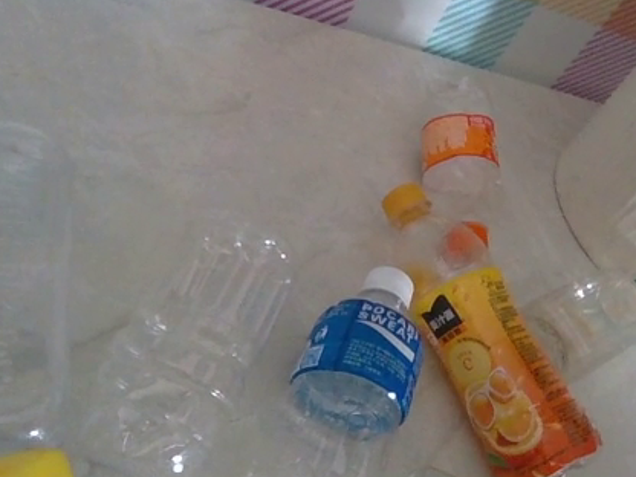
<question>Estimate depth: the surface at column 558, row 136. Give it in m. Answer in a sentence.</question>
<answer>The surface at column 558, row 136 has a depth from the camera of 0.605 metres.</answer>
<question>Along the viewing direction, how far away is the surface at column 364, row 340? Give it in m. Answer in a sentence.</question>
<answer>As far as I can tell, the surface at column 364, row 340 is 0.298 metres from the camera.</answer>
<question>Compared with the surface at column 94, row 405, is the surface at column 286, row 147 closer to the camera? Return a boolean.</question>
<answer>false</answer>
